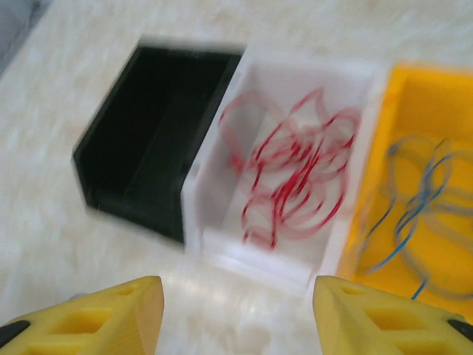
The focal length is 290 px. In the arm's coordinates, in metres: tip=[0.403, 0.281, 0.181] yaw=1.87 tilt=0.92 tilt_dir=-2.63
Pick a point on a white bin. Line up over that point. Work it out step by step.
White bin: pixel (222, 244)
Where the gripper would land: (290, 306)
Error right in the picture: about -0.047 m
Error up in the picture: about 0.045 m
Picture right, in the arm's axes = (cos(yaw), sin(yaw)) = (cos(1.87), sin(1.87)) = (-0.295, 0.956)
Picture up, in the arm's axes = (-sin(yaw), cos(yaw)) = (-0.956, -0.295)
Move = error right * picture right + error up * picture up = -0.047 * (-0.295, 0.956) + 0.045 * (-0.956, -0.295) = (-0.029, -0.058) m
New position = tip + move = (0.403, 0.281) + (-0.029, -0.058) = (0.374, 0.223) m
Distance to move = sqrt((-0.029)^2 + (-0.058)^2) = 0.065 m
Lined up to begin with (within 0.02 m)? 0.065 >= 0.02, so no
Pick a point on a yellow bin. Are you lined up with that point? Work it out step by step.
Yellow bin: pixel (384, 148)
Where the gripper would land: (290, 306)
Error right in the picture: about 0.077 m
Error up in the picture: about 0.093 m
Picture right, in the arm's axes = (cos(yaw), sin(yaw)) = (cos(1.87), sin(1.87)) = (-0.295, 0.956)
Picture up, in the arm's axes = (-sin(yaw), cos(yaw)) = (-0.956, -0.295)
Move = error right * picture right + error up * picture up = 0.077 * (-0.295, 0.956) + 0.093 * (-0.956, -0.295) = (-0.112, 0.046) m
New position = tip + move = (0.403, 0.281) + (-0.112, 0.046) = (0.291, 0.327) m
Distance to move = sqrt((-0.112)^2 + 0.046^2) = 0.121 m
Lined up (within 0.02 m)? 0.121 >= 0.02, so no
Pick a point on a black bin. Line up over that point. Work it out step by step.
Black bin: pixel (148, 133)
Where the gripper would land: (290, 306)
Error right in the picture: about -0.146 m
Error up in the picture: about 0.183 m
Picture right, in the arm's axes = (cos(yaw), sin(yaw)) = (cos(1.87), sin(1.87)) = (-0.295, 0.956)
Picture up, in the arm's axes = (-sin(yaw), cos(yaw)) = (-0.956, -0.295)
Move = error right * picture right + error up * picture up = -0.146 * (-0.295, 0.956) + 0.183 * (-0.956, -0.295) = (-0.132, -0.194) m
New position = tip + move = (0.403, 0.281) + (-0.132, -0.194) = (0.271, 0.087) m
Distance to move = sqrt((-0.132)^2 + (-0.194)^2) = 0.235 m
Lined up to begin with (within 0.02 m)? 0.235 >= 0.02, so no
